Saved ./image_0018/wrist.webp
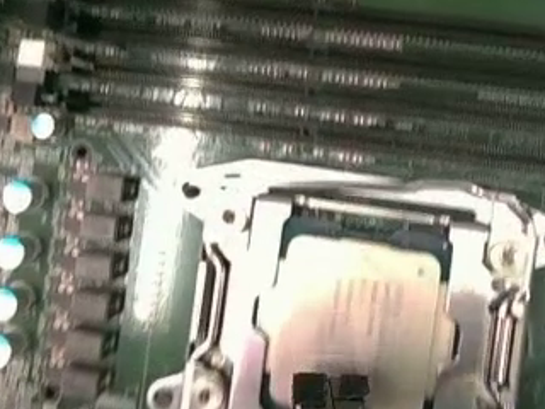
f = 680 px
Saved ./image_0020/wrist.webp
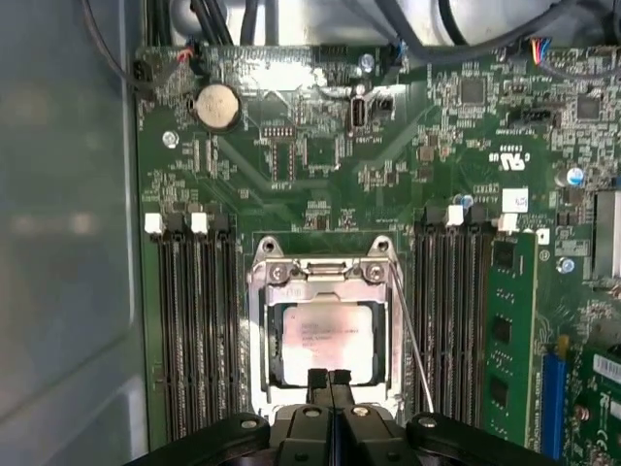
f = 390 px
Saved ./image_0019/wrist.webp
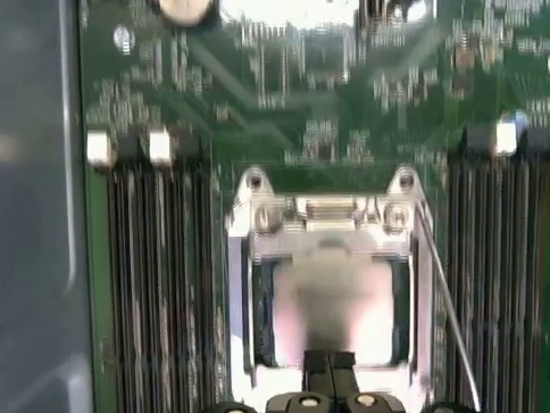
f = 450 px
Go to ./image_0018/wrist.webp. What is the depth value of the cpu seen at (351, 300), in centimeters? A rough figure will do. Approx. 17 cm
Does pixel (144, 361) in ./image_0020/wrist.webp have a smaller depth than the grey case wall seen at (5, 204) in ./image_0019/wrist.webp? No
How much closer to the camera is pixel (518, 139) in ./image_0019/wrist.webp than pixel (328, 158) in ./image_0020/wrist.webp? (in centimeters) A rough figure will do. 4 cm
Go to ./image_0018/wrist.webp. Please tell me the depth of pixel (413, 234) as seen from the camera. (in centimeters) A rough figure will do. Approx. 17 cm
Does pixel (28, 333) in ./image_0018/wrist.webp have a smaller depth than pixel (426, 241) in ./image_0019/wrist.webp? No
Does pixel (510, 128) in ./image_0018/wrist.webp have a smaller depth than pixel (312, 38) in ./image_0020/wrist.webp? Yes
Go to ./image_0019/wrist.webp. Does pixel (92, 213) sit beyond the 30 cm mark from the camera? No
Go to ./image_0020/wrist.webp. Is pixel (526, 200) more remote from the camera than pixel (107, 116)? Yes
